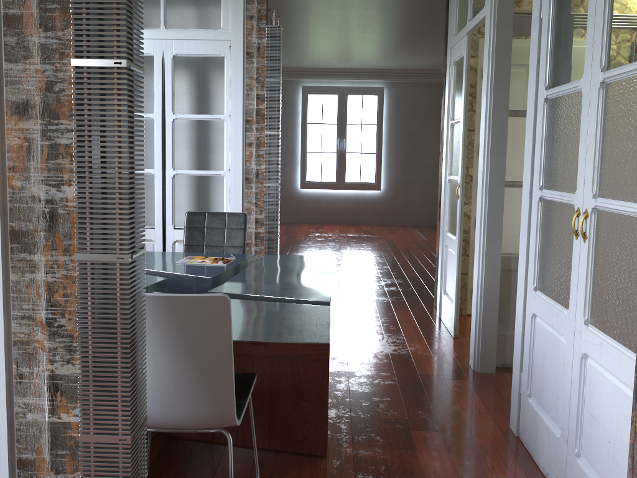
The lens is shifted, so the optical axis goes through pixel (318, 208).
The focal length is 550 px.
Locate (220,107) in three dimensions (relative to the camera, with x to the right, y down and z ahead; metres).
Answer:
(-0.82, -0.84, 4.60)

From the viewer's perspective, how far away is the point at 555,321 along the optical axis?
7.28 ft

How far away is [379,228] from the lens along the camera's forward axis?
10.3 meters

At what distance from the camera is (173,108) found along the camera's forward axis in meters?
4.28

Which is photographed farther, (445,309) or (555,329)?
(445,309)

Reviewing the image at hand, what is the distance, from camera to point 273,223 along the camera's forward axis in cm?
431

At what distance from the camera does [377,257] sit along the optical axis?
7268mm

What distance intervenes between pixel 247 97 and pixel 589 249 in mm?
2902

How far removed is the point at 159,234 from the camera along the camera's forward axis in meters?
4.35

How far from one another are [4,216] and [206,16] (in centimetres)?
371

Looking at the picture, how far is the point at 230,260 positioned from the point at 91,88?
2.31 meters

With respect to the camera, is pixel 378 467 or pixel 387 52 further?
pixel 387 52

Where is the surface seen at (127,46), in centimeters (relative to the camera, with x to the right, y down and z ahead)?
(-39, -33, 112)

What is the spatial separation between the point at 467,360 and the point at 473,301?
444 millimetres

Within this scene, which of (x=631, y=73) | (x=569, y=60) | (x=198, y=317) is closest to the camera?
(x=198, y=317)

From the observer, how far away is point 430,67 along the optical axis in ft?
33.4

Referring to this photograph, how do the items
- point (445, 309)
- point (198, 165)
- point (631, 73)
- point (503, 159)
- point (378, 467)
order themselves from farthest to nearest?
point (198, 165)
point (445, 309)
point (503, 159)
point (378, 467)
point (631, 73)

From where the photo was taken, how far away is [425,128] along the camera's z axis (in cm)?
1068

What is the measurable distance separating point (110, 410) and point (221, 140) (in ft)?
11.8

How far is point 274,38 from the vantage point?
4146 mm

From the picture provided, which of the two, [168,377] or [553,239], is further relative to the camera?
[553,239]

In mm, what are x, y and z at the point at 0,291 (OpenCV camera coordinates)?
(-692, 181, 1198)

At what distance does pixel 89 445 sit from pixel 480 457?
6.03 feet
